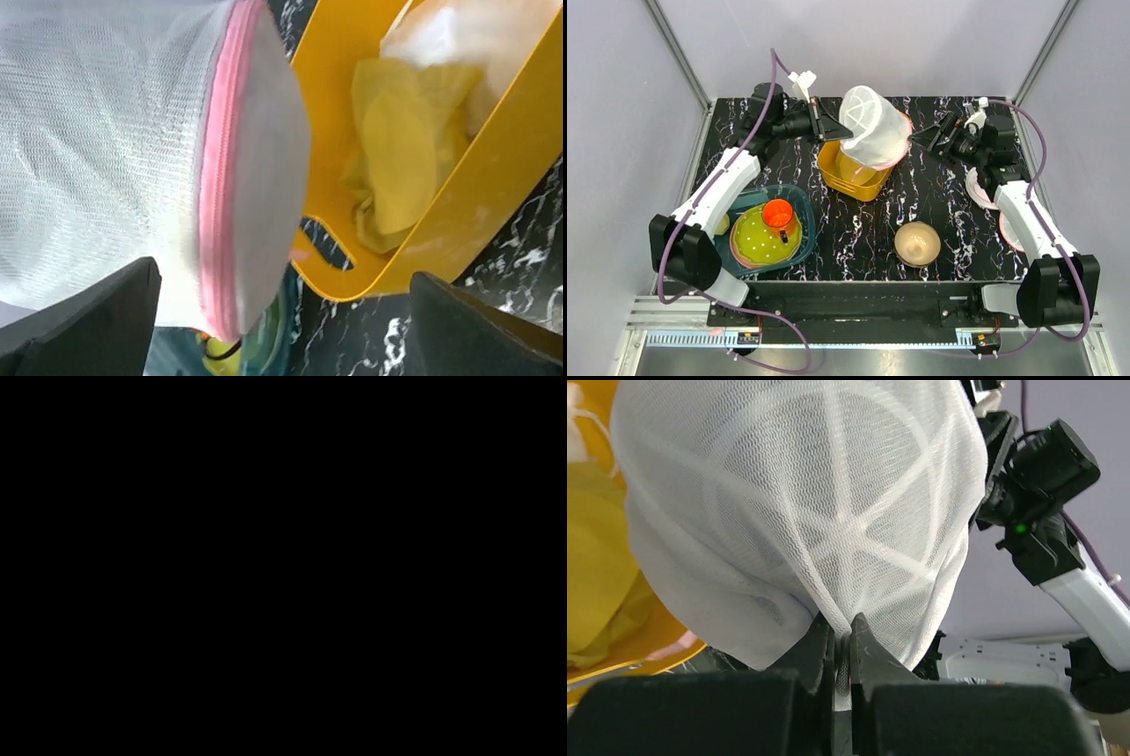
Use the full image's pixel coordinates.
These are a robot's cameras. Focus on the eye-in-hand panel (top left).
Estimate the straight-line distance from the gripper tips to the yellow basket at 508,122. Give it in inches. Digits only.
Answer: 7.1
